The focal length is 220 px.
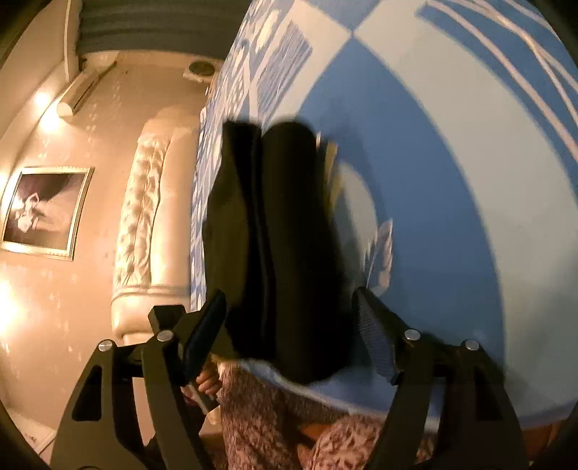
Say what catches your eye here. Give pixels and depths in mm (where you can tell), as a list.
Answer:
- padded headboard (141,231): 1245 mm
- person (275,427)
- pants (304,259): 121 mm

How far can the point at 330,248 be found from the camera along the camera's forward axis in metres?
0.138

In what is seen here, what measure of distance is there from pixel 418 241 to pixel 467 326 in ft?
0.146

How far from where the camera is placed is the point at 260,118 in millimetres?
291

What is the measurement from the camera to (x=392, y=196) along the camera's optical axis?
10.2 centimetres

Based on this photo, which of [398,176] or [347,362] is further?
[347,362]

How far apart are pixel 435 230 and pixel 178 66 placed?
338.1 cm

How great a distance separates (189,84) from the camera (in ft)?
6.661

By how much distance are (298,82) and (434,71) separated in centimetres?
15.7

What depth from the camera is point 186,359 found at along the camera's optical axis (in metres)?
0.065

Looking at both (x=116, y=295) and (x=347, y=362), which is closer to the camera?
(x=347, y=362)

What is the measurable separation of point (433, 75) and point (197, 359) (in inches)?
6.55

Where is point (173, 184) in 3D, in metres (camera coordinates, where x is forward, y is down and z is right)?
(1.383, -0.355, -0.822)

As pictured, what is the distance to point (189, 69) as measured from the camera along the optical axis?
1927 mm

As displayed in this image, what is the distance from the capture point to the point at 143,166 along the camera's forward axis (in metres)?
1.408

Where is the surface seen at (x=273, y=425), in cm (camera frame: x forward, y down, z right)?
(33.0, 39.0, -3.5)

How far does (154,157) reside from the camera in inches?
56.70
